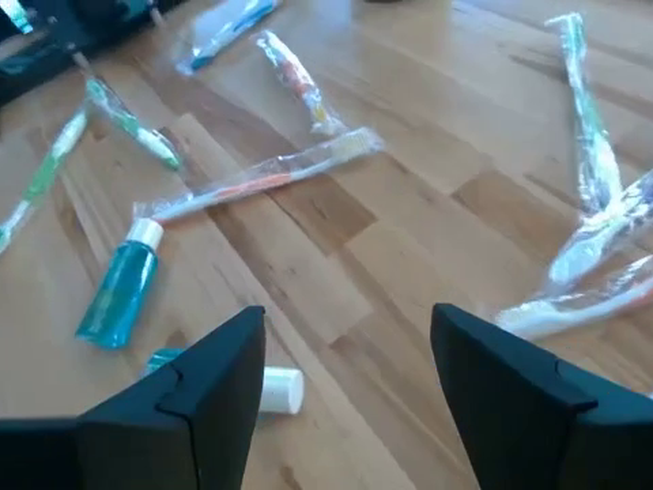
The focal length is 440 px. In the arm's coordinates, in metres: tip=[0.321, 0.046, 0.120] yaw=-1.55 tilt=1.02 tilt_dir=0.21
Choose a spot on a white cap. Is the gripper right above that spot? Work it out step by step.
White cap: pixel (282, 399)
Where the gripper would land: (419, 439)
Error right in the image ~ -0.064 m
Error up in the image ~ 0.019 m
Image right, in the arm's axes = (cos(yaw), sin(yaw)) = (cos(-1.55), sin(-1.55)) = (0.021, -1.000)
Image up, in the arm's axes = (-sin(yaw), cos(yaw)) = (1.000, 0.021)
Move = error right * image right + error up * image up = -0.064 * (0.021, -1.000) + 0.019 * (1.000, 0.021) = (0.018, 0.064) m
Target = tip + move = (0.321, 0.046) + (0.018, 0.064) = (0.339, 0.110) m
Distance to move = sqrt(0.018**2 + 0.064**2) = 0.066 m
Lined up (within 0.02 m)? 0.066 >= 0.02, so no
